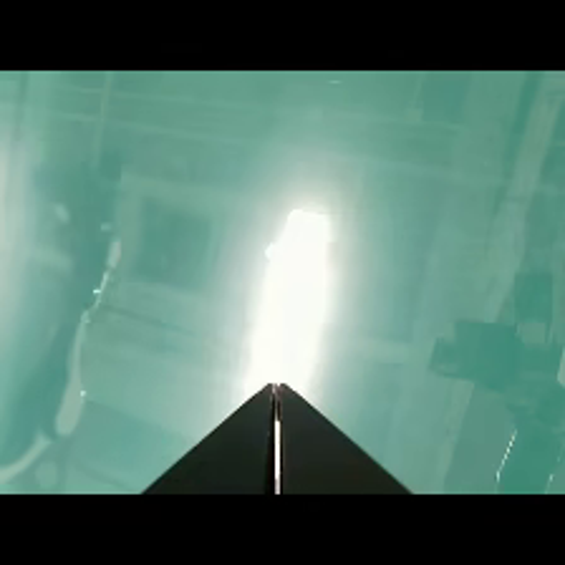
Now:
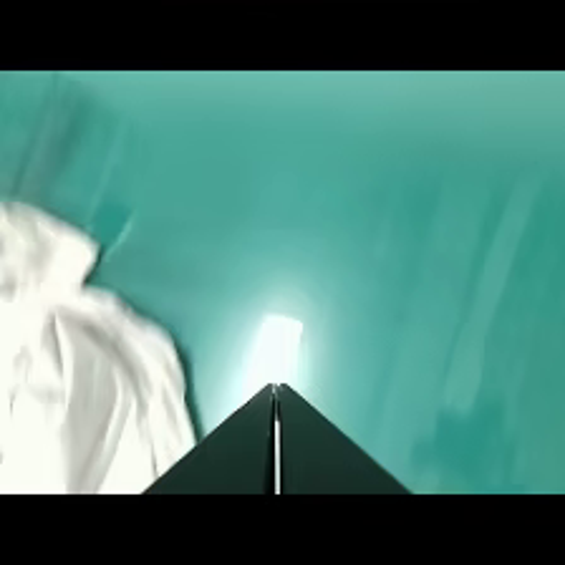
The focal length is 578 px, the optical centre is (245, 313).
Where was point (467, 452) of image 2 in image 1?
[499, 331]
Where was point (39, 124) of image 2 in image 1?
out of view
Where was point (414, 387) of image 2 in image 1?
[431, 257]
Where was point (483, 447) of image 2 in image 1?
[518, 323]
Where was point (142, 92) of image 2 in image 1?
out of view
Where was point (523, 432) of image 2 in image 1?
out of view
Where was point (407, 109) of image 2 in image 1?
out of view
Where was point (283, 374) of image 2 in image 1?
[272, 259]
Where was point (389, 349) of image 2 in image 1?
[397, 214]
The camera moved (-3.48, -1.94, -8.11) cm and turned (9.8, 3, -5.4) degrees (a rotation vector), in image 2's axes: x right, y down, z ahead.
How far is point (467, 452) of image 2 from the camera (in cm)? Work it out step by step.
In image 1: (499, 331)
Lens distortion: small
Corrected for the turn = (499, 331) rotated by (-9.8, -3, 5.4) degrees = (462, 453)
Disparity in x = 462 − 467 = -5 px, too small to triangulate
Depth by eye ≈ 43.2 cm
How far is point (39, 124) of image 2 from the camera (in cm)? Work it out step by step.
In image 1: out of view, so can't triangulate
Depth by eye ≈ 64.2 cm
